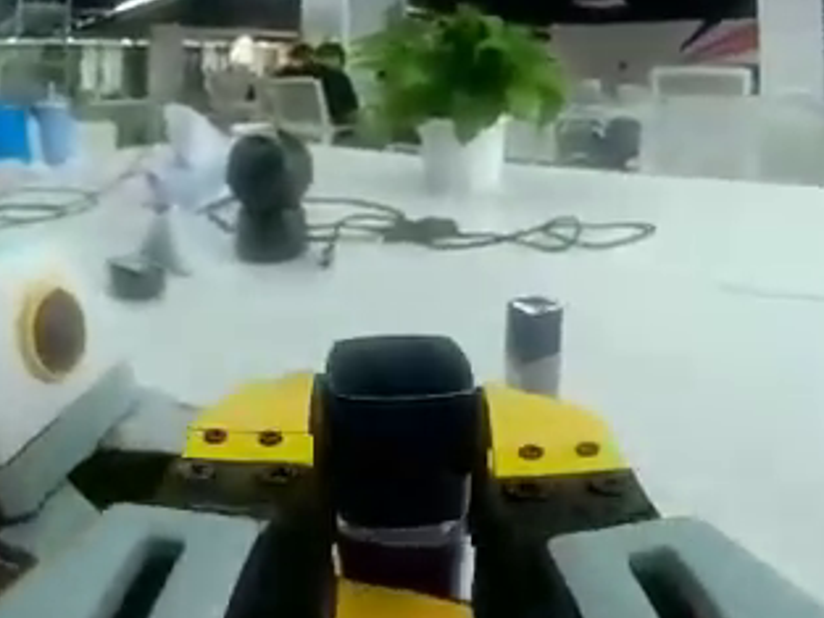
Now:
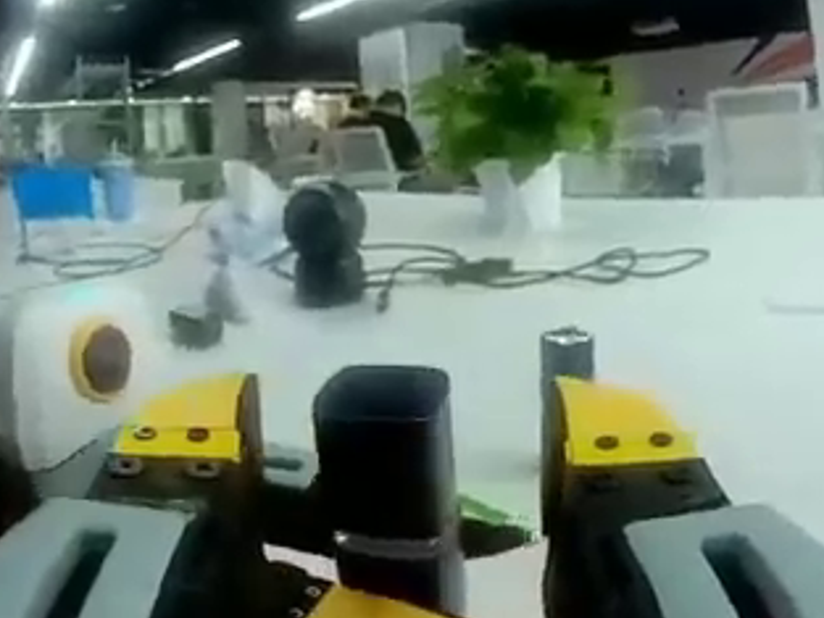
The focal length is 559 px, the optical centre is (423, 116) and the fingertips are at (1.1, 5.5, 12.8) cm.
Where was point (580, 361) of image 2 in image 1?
[548, 331]
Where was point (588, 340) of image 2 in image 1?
[557, 310]
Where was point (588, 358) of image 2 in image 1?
[556, 329]
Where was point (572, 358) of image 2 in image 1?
[541, 328]
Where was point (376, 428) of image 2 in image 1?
[390, 406]
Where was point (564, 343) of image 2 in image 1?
[532, 311]
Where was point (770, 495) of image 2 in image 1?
[703, 494]
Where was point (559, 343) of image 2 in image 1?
[526, 311]
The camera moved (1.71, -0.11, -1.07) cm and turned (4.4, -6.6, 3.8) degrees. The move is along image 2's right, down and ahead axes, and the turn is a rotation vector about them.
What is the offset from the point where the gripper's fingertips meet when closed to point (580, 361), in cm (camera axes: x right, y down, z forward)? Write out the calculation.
Match in image 1: (548, 331)
Lens distortion: too large to triangulate
Depth by eye ~ 24.7 cm
Right of the camera ~ 7.7 cm
Down from the camera ~ 12.0 cm
Offset = (right, down, depth) - fingertips = (7.7, 12.0, 24.7) - (1.1, 5.5, 12.8) = (6.6, 6.5, 11.9) cm
Would closing now pinch that exact spot? no
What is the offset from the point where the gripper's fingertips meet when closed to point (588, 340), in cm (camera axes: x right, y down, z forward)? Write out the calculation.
Match in image 1: (557, 310)
Lens distortion: too large to triangulate
Depth by eye ~ 25.0 cm
Right of the camera ~ 8.1 cm
Down from the camera ~ 11.0 cm
Offset = (right, down, depth) - fingertips = (8.1, 11.0, 25.0) - (1.1, 5.5, 12.8) = (7.0, 5.5, 12.2) cm
Would closing now pinch that exact spot? no
